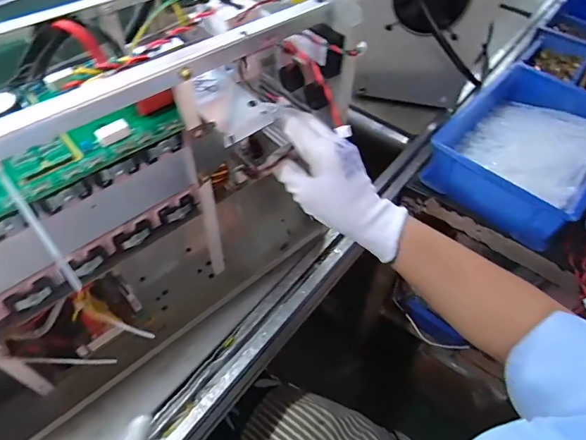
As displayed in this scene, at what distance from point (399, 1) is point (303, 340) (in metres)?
0.935

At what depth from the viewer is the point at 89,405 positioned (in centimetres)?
43.7

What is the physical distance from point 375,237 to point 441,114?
0.492 meters

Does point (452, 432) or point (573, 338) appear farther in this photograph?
point (452, 432)

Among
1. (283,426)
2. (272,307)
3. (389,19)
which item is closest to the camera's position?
(272,307)

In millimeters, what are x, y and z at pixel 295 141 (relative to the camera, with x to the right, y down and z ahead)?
(2, -72, 379)

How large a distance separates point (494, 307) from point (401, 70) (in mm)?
491

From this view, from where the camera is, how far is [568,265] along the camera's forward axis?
557 mm

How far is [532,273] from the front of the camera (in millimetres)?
605

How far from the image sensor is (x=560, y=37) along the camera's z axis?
836 millimetres

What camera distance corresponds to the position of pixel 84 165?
0.298 meters

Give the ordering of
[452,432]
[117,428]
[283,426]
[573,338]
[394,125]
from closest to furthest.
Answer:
[573,338] → [117,428] → [283,426] → [394,125] → [452,432]

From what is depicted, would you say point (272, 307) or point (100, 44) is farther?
point (272, 307)

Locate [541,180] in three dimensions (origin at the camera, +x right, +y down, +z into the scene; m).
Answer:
(0.368, -0.058, 0.606)

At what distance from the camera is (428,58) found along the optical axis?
65.9 cm

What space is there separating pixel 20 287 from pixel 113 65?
192 millimetres

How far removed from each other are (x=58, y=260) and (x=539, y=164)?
2.125ft

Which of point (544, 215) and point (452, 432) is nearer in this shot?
point (544, 215)

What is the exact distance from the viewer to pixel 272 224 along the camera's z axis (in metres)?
0.565

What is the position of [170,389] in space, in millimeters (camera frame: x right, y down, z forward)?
(-135, 186, 454)

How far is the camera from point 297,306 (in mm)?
524

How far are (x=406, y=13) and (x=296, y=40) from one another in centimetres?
31.2

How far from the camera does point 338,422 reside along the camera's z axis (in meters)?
0.575
